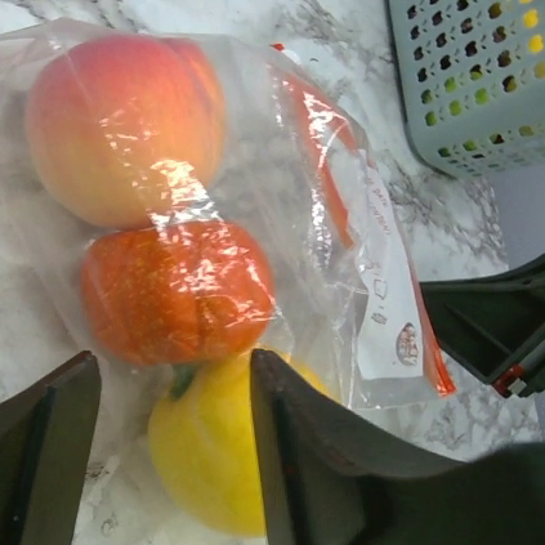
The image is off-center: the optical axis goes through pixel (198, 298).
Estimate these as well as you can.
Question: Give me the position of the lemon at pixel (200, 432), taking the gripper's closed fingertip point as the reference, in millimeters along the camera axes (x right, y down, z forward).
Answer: (8, 32, 39)

